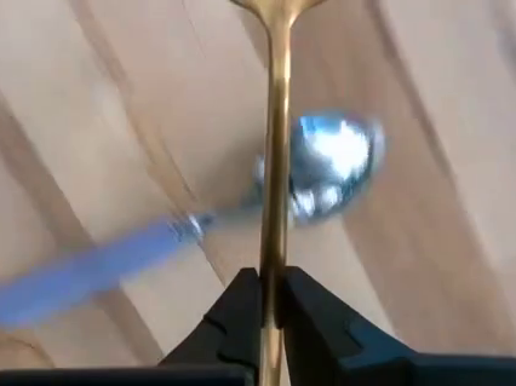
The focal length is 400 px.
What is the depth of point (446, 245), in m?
0.149
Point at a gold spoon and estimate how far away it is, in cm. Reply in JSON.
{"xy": [275, 18], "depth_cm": 12.7}
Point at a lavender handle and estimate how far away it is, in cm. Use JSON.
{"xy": [53, 288], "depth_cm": 15.3}
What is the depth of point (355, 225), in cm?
14.9
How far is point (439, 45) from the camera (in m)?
0.135
